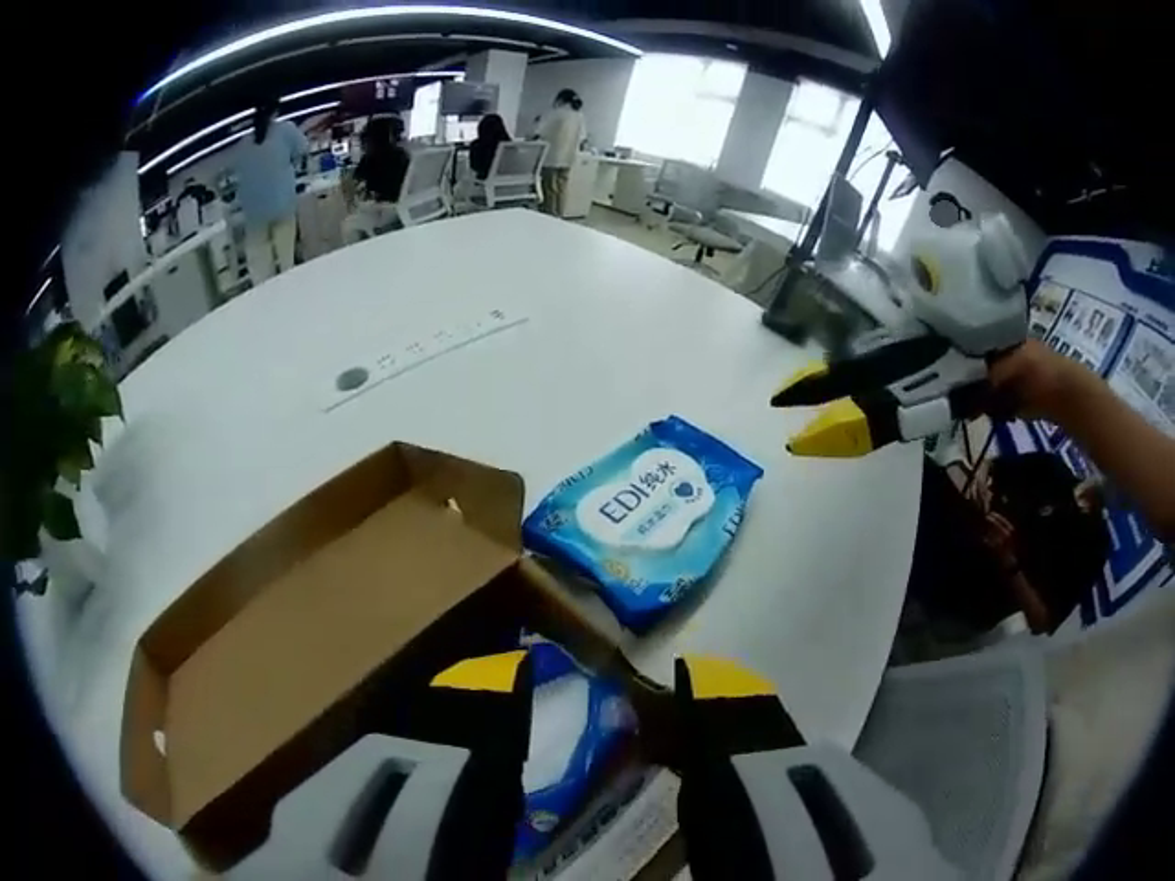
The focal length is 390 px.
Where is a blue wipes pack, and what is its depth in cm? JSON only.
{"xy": [650, 514], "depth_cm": 26.3}
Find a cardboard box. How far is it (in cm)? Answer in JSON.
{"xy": [393, 577], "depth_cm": 18.3}
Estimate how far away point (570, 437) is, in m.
0.356
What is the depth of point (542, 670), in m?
0.181
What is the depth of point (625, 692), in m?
0.171
